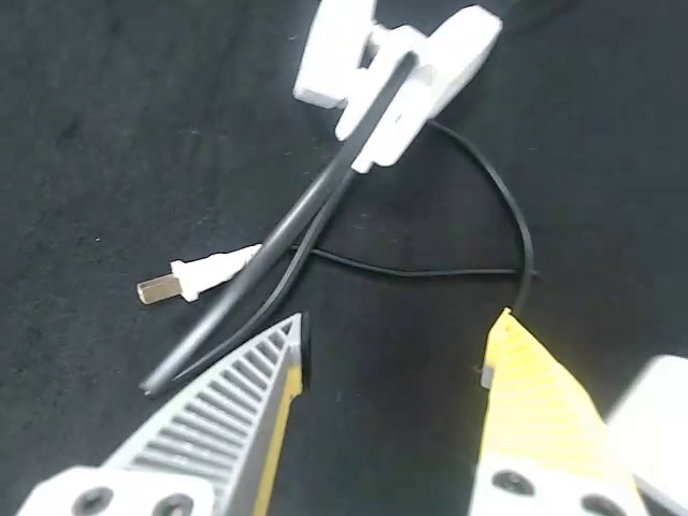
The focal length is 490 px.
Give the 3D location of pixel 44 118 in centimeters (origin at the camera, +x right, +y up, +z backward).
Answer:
(-12.4, 5.8, -21.2)

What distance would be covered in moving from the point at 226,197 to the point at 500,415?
0.154 meters

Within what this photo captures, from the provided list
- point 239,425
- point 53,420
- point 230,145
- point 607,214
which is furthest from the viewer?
point 607,214

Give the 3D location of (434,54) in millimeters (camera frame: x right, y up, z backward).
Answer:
(45, 86, -214)

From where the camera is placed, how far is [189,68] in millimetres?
226

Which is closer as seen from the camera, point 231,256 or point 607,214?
point 231,256

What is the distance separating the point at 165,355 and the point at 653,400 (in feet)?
0.545

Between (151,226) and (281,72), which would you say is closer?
(151,226)

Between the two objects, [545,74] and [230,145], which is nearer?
[230,145]

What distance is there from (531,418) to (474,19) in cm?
19.1

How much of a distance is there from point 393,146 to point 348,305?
0.071m

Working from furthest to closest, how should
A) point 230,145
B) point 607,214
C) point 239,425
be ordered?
point 607,214, point 230,145, point 239,425

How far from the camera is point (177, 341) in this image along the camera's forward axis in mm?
201

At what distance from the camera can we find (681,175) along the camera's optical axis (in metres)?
0.255

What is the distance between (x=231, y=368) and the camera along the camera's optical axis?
0.102m

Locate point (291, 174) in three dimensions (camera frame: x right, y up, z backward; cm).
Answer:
(-1.9, 3.5, -22.3)

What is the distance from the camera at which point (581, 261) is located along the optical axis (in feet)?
0.775

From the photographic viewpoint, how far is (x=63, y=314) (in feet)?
0.646

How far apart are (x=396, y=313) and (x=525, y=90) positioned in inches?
5.29

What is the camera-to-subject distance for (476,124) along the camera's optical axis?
24.3 cm

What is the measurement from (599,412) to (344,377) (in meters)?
0.118

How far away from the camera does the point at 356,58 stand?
210mm

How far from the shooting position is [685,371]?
11.8 cm
